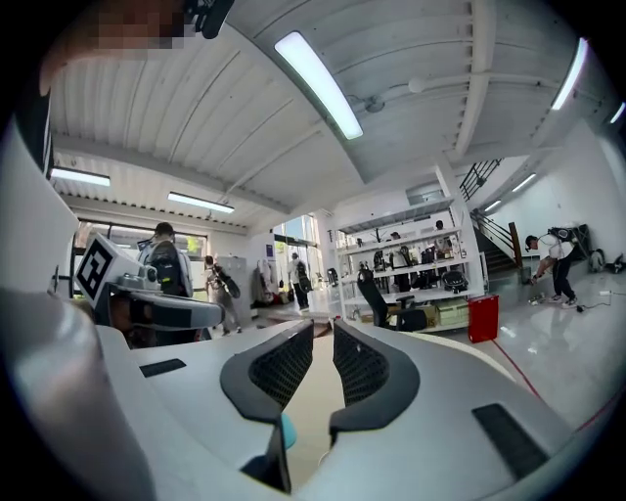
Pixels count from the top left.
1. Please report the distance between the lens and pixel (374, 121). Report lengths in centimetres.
148.6 cm
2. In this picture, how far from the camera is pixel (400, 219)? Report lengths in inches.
90.0 in
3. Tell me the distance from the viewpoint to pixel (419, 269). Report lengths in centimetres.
177.3 cm
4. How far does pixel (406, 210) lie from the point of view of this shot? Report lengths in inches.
75.1 in
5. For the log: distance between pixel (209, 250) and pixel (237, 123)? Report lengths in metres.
3.416 m
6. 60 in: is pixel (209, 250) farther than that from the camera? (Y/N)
Y
